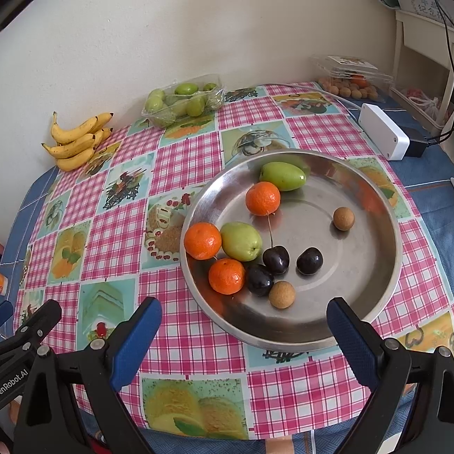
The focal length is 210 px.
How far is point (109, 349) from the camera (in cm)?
6.3
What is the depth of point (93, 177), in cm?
38.2
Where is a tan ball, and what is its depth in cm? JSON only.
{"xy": [281, 294], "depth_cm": 19.2}
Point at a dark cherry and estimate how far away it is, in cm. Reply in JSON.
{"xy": [259, 279], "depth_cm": 19.7}
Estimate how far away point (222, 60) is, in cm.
38.8
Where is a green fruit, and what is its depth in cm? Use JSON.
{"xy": [241, 241], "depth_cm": 20.7}
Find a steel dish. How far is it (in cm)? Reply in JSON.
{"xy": [380, 279], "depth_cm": 17.8}
